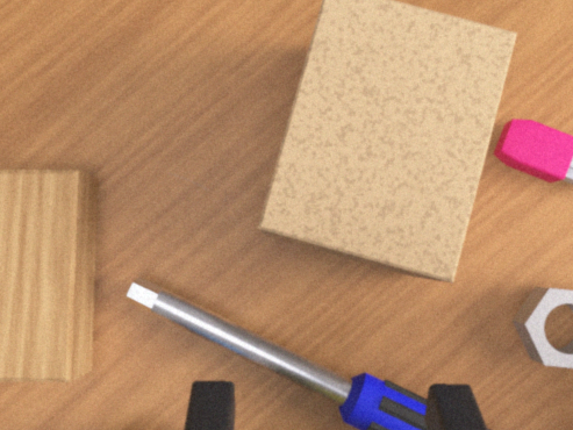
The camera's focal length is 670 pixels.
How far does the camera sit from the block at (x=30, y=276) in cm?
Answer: 21.6
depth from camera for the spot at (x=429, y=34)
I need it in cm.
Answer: 18.5
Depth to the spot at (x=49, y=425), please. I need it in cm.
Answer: 23.8
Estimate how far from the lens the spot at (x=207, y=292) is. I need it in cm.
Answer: 24.1
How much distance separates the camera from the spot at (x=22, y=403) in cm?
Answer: 23.9
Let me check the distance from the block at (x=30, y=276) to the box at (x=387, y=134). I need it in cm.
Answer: 12.3
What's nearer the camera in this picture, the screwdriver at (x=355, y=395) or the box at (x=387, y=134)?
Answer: box
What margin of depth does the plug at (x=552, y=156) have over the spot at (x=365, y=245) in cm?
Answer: 5.0
